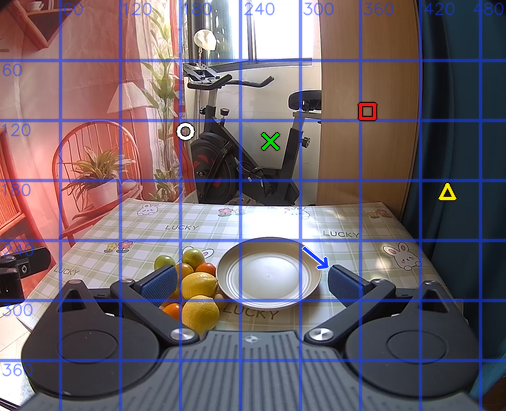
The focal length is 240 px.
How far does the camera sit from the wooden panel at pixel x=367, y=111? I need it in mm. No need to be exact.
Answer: 582
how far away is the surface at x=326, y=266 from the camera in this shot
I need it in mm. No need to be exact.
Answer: 445
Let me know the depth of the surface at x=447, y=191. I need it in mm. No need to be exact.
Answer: 391
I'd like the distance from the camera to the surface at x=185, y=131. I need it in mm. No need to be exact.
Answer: 1312
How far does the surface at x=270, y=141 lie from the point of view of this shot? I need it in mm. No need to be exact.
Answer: 1515
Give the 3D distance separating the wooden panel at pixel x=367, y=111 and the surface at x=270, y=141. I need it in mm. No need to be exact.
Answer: 968
